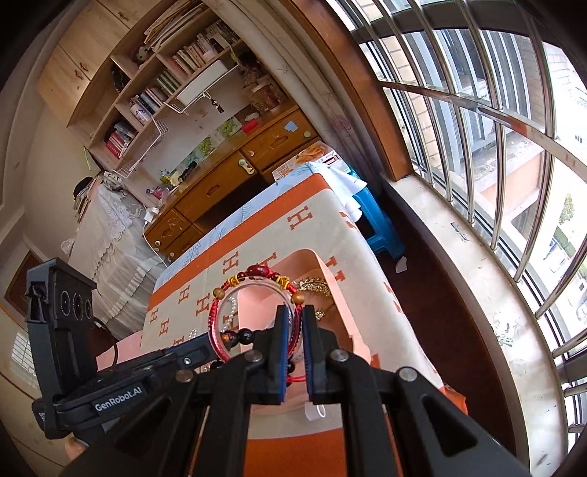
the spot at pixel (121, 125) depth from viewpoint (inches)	38.9
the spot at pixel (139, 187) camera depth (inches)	50.4
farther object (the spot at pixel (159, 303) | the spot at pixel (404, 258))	spot at pixel (404, 258)
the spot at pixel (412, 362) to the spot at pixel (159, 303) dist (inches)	26.5
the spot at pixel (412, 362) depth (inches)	6.8
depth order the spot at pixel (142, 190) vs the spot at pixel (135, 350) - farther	spot at pixel (142, 190)
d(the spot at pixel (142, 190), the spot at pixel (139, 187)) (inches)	1.3
